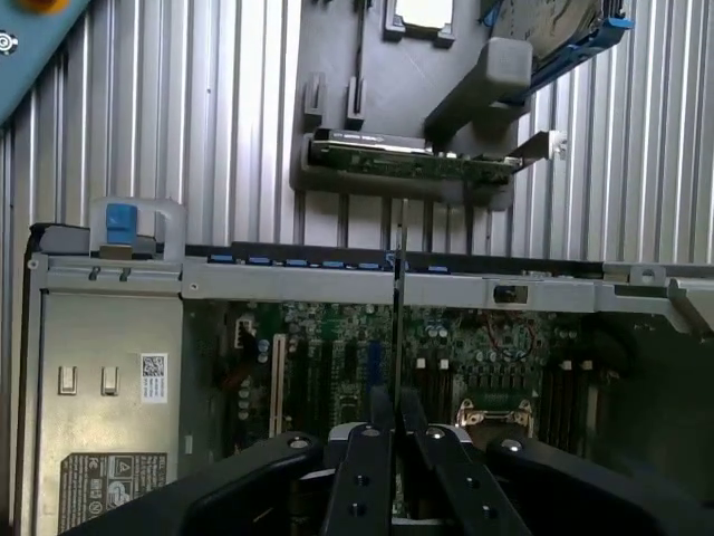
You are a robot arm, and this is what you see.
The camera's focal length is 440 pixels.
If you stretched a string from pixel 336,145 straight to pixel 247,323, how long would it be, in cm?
15.8
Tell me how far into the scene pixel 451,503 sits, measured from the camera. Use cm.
7.7
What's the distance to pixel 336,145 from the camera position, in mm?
316
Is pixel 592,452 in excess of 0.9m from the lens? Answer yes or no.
No
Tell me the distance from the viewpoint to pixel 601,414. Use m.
0.397
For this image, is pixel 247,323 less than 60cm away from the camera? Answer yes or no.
Yes
